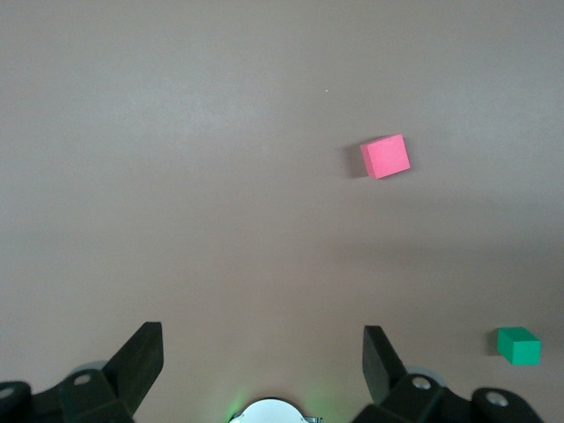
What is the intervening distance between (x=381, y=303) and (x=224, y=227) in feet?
1.131

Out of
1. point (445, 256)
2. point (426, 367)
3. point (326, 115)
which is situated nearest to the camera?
point (326, 115)

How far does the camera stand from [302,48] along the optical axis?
59.2 centimetres

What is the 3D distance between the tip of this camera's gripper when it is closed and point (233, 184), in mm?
502

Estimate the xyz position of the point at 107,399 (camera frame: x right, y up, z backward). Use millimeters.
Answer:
(-48, -50, -92)

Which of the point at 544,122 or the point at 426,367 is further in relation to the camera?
the point at 426,367

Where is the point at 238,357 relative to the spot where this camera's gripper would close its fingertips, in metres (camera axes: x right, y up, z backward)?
(-0.087, -0.237, -0.552)

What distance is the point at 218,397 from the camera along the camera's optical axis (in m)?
0.737

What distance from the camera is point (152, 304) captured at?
0.700m

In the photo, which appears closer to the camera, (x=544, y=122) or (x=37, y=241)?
(x=544, y=122)

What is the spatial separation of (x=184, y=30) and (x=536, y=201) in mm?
709

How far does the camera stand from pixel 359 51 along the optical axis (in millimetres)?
589

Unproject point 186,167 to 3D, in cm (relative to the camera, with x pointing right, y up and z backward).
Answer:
(-18.5, 8.9, -64.2)

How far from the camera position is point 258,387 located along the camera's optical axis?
0.728 meters

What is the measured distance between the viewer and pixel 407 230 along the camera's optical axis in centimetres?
64.8

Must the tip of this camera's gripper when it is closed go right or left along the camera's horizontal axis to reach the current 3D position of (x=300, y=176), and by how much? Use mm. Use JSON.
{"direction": "right", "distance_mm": 40}

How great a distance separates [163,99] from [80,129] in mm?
171

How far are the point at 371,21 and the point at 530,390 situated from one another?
2.602 ft

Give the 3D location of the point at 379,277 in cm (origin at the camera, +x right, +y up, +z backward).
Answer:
(18.5, -12.1, -66.9)

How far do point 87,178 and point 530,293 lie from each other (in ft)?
2.920

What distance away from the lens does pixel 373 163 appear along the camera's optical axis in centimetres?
57.0

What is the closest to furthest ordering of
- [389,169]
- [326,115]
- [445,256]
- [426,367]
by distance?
[389,169]
[326,115]
[445,256]
[426,367]

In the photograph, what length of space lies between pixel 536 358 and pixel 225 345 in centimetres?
60.2

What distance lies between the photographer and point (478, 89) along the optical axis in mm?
593

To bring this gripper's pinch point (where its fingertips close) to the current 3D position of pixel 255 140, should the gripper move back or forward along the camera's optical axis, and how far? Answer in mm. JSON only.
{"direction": "forward", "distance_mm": 463}

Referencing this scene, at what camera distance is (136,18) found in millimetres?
594

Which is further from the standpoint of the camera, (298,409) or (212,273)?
(298,409)
